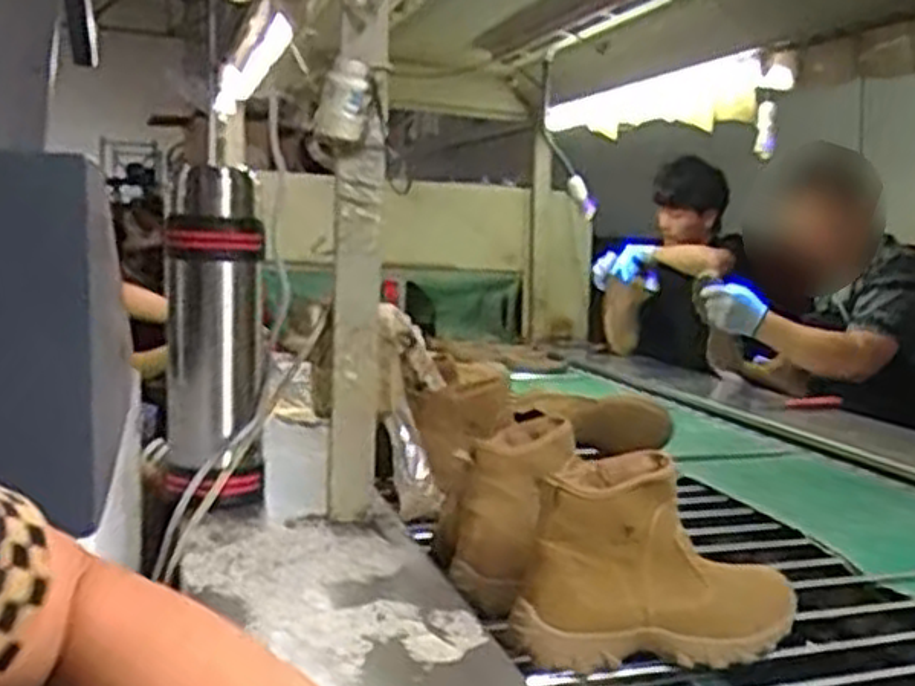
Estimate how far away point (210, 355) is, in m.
1.187
